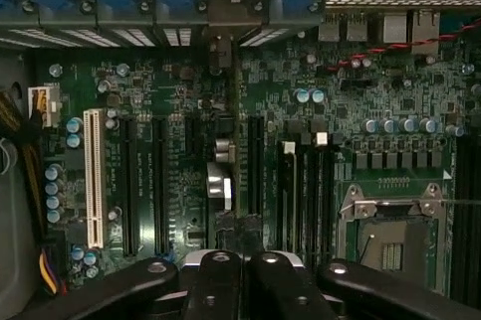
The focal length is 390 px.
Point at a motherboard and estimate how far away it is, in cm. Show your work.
Location: (287, 150)
Edges: (44, 149), (455, 157)
Span in pixels = √((455 - 44)² + (157 - 149)²) = 411 px
Physical span ≈ 27.3 cm
Depth = focal length × physical span / span in pixels = 390 × 27.3 / 411 = 25.9 cm
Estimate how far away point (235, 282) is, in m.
0.095
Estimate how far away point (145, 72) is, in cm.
24.8
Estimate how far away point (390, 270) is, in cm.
26.8
